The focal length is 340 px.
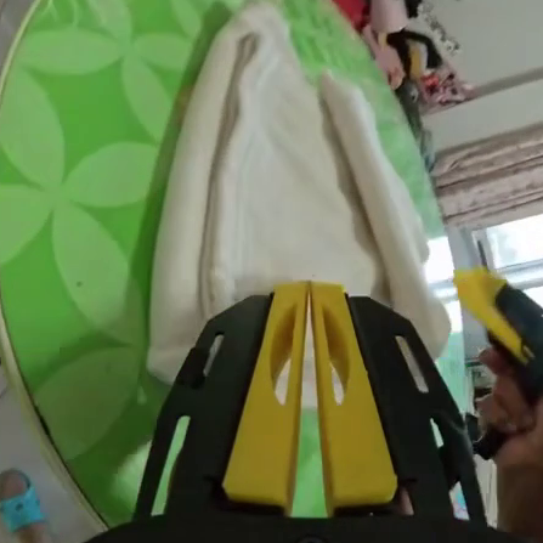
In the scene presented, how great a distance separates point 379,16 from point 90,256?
46.68 inches

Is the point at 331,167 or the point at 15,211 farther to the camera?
the point at 331,167

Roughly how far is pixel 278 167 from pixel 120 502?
21.4cm

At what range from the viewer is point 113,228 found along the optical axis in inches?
5.83

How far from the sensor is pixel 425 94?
5.869 ft

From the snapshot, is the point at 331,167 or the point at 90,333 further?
the point at 331,167

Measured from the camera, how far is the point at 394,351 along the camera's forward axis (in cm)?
9.0

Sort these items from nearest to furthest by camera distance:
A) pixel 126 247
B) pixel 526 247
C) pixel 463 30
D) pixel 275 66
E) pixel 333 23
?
pixel 126 247 < pixel 275 66 < pixel 333 23 < pixel 463 30 < pixel 526 247

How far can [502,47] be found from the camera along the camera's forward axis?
1.464m

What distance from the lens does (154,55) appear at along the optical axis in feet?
0.621

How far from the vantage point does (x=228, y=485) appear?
6.0cm

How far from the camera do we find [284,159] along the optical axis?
237mm

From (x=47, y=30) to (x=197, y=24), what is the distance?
13.3 cm

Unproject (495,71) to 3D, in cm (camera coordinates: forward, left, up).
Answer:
(156.1, -129.9, 122.2)

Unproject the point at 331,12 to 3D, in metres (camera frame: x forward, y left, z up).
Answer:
(0.570, -0.110, 0.523)

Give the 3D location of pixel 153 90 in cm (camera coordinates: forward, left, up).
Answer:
(18.4, 7.2, 10.9)

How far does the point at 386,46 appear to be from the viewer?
135.1cm

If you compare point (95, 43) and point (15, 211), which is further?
point (95, 43)

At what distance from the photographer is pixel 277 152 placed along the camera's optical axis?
0.233 meters

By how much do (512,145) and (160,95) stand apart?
215.1cm

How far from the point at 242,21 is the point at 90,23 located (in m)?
0.125

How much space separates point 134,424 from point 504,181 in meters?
2.226

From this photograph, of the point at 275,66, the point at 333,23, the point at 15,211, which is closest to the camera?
the point at 15,211
